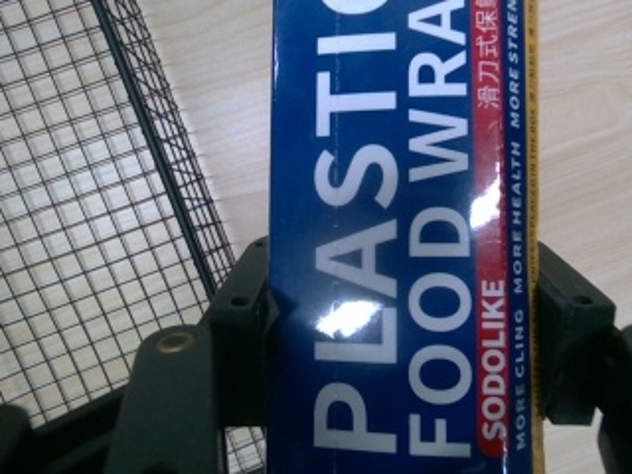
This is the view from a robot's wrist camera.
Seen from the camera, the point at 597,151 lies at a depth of two hundred forty-eight millimetres.
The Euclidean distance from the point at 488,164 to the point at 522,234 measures twelve millimetres.
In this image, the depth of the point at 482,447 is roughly sixty-five millimetres.
